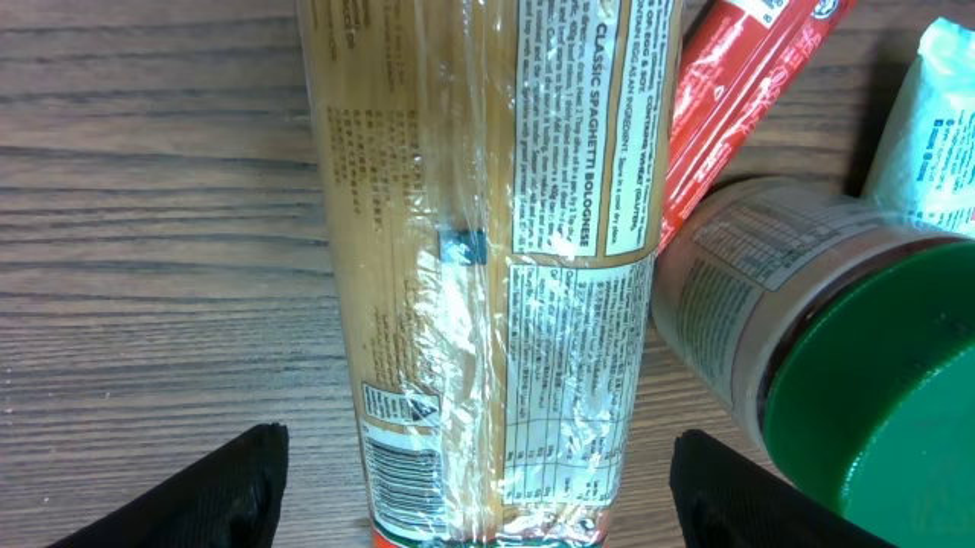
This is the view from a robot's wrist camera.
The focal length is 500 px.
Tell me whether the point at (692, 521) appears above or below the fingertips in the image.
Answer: Below.
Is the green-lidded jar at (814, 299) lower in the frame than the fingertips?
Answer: No.
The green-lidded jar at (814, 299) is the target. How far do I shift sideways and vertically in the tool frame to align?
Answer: Right by 6.8 centimeters, then up by 2.4 centimeters.
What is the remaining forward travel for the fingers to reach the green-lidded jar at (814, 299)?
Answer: Approx. 1.8 centimeters.
